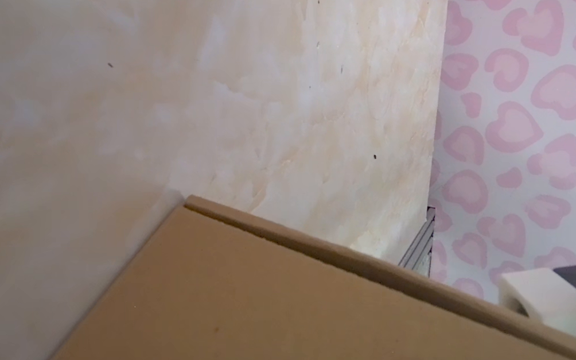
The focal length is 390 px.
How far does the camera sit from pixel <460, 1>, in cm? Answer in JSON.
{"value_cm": 54.6}
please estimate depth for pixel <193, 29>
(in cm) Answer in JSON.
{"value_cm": 16.2}
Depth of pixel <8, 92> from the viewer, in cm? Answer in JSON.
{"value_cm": 11.3}
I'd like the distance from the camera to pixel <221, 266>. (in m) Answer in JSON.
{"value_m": 0.147}
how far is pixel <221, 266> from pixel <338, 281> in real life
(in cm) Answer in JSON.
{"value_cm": 4.4}
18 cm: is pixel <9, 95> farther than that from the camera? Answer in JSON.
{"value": false}
